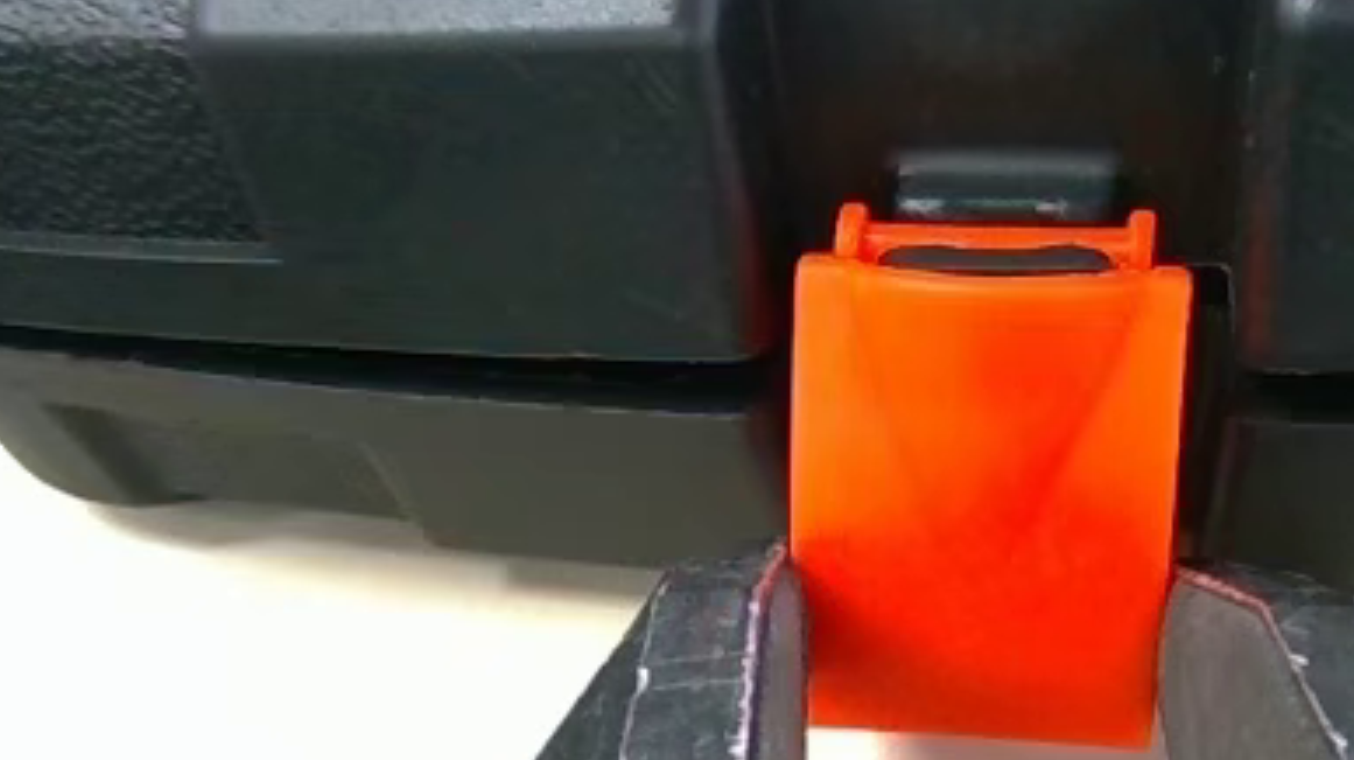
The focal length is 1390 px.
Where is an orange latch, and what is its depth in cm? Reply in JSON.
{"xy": [988, 383], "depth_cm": 9.3}
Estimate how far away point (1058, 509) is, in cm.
9.6
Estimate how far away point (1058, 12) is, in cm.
8.9
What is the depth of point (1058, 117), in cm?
9.4
